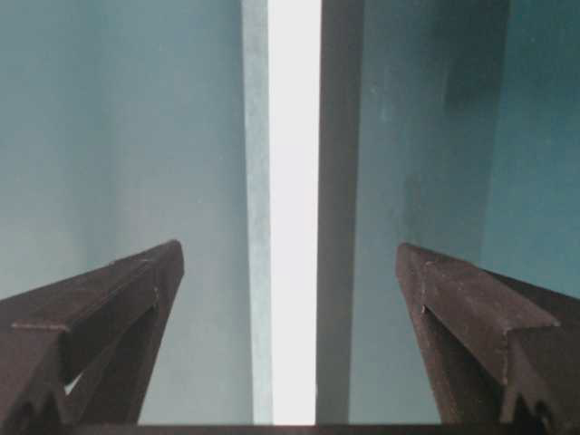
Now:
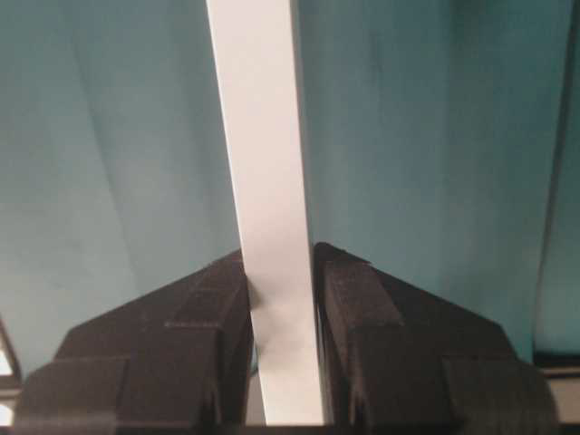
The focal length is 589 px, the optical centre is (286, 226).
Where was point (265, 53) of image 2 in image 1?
moved
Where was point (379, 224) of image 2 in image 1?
out of view
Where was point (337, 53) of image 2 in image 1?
[351, 201]
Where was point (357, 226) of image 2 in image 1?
out of view
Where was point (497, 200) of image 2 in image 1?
out of view
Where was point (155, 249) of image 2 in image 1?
out of view
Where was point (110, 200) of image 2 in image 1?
out of view
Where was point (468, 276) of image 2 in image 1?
out of view
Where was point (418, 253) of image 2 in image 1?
out of view
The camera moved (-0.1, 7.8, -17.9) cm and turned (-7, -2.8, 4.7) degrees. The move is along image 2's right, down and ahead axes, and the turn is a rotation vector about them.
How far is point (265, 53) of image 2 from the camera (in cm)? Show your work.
Same point in image 1: it moved, so can't triangulate
Depth by eye ≈ 11.1 cm
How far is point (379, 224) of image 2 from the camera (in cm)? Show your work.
Same point in image 1: out of view, so can't triangulate
Depth by eye ≈ 45.5 cm
